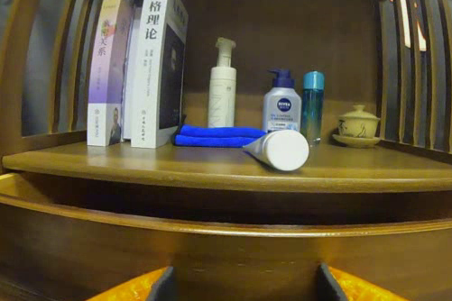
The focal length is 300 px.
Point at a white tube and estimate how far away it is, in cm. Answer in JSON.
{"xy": [279, 147], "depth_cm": 24.8}
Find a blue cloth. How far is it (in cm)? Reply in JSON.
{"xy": [227, 132], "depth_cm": 41.4}
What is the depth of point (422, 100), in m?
0.427
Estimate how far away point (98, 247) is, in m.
0.138
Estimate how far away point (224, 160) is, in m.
0.299
